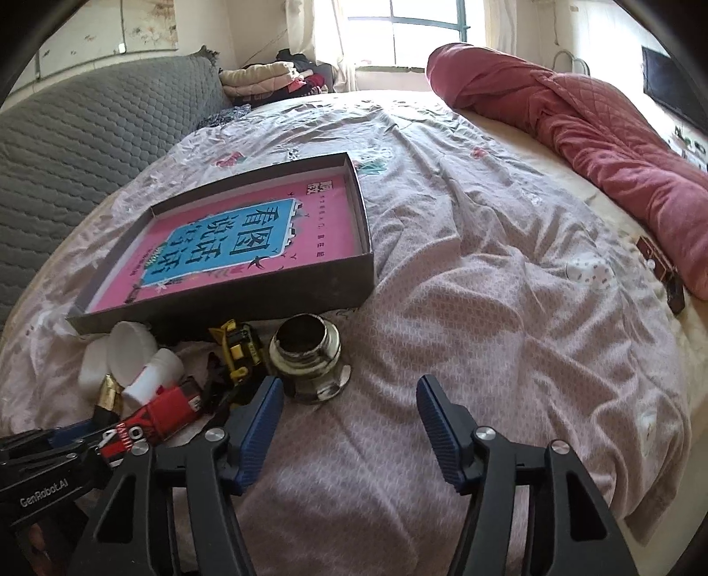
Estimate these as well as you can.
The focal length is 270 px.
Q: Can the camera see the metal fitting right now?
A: yes
